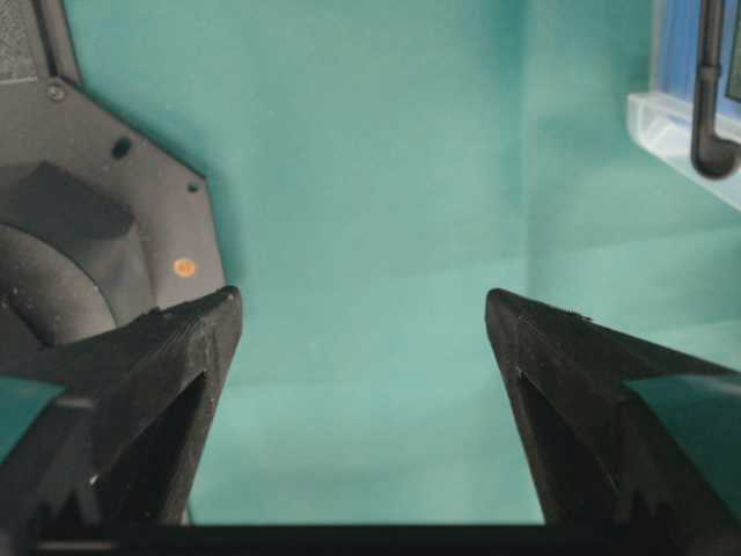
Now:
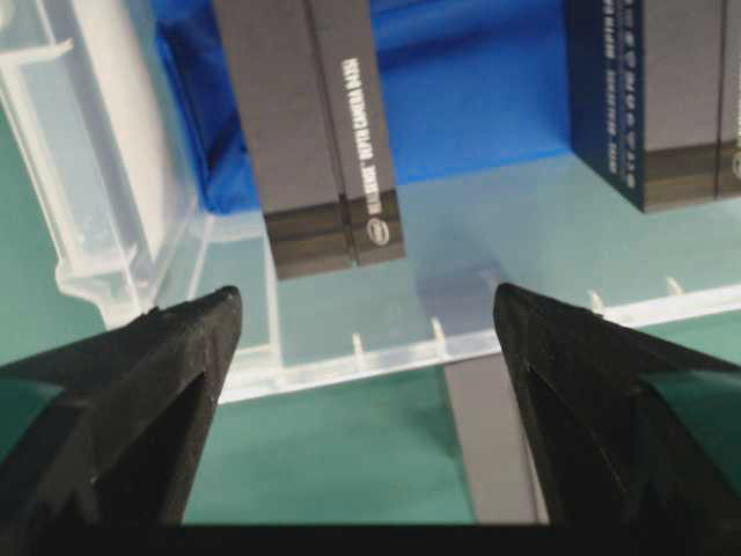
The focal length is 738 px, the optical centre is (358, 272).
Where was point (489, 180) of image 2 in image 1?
out of view
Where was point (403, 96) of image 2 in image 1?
out of view
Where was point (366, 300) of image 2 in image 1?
out of view
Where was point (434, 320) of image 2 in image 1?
out of view
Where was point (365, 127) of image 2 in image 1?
out of view
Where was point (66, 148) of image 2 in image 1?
out of view
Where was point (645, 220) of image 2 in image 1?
out of view
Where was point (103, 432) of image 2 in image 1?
on the gripper
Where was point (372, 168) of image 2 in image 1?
out of view
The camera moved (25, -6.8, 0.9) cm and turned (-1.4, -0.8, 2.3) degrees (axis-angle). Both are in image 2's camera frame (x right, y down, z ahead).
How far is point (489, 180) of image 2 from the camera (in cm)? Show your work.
Match in image 1: out of view, so can't triangulate
Estimated depth ≈ 38.6 cm
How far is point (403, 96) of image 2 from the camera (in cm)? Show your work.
Match in image 1: out of view, so can't triangulate
Estimated depth ≈ 37.1 cm
